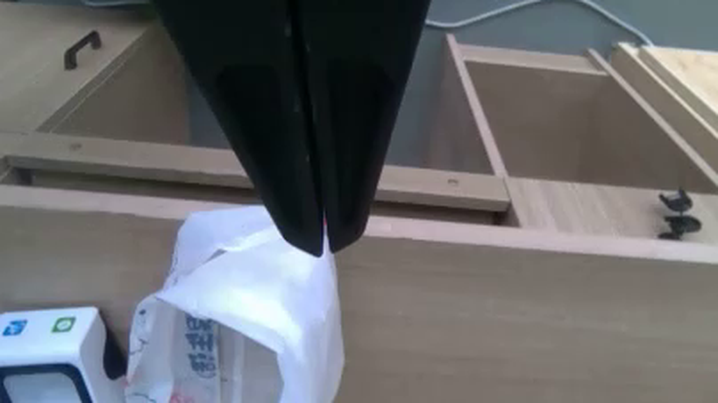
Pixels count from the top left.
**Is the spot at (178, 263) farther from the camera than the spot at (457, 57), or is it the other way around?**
the spot at (457, 57)

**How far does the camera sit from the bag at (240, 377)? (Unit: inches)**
~22.8in

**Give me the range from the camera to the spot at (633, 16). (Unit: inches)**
~42.3in

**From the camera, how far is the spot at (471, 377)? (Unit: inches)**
~22.4in

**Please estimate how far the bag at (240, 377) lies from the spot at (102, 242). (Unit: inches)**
~7.4in

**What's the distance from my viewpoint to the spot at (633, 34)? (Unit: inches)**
~43.0in

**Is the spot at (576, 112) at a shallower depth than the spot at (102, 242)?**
no

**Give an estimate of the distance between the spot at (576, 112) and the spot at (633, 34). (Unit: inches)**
~8.1in

